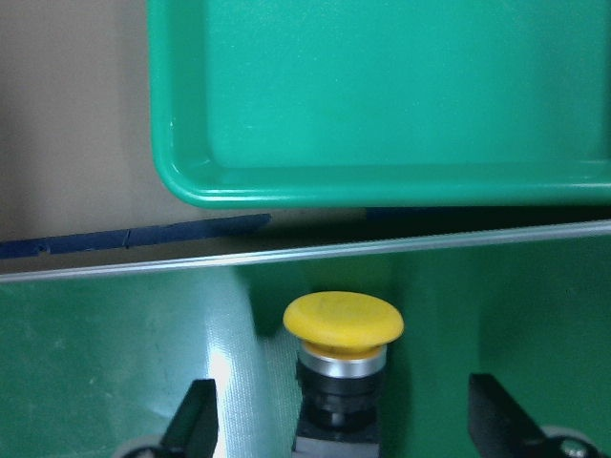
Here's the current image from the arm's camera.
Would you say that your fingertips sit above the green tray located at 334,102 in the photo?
no

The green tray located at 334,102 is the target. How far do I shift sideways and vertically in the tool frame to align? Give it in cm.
0.2 centimeters to the right, 11.4 centimeters up

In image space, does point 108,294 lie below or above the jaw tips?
above

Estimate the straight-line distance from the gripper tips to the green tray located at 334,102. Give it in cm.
13.9 centimeters

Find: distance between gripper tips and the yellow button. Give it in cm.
2.6 centimeters

